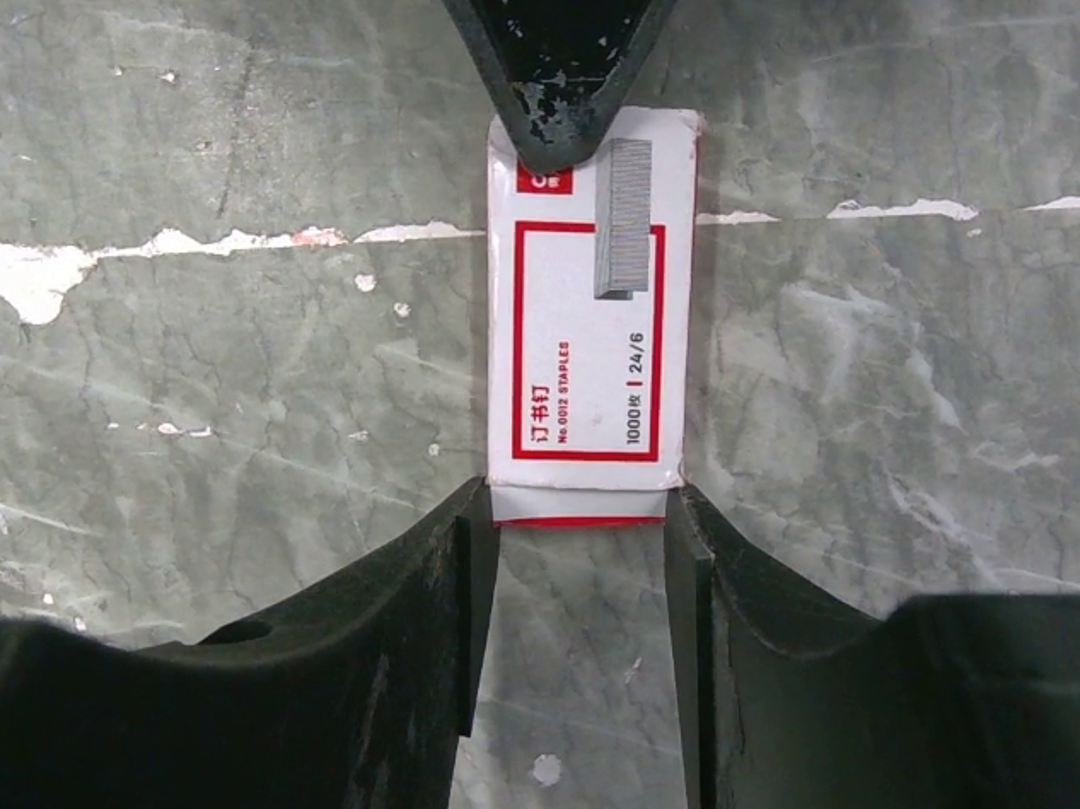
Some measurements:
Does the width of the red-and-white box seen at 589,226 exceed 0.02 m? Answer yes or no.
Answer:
yes
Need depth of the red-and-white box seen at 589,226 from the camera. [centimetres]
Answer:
13.2
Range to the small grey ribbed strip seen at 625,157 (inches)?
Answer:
5.1
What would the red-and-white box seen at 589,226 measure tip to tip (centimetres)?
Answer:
7.0
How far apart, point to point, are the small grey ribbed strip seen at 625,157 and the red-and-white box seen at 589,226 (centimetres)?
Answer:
1.3
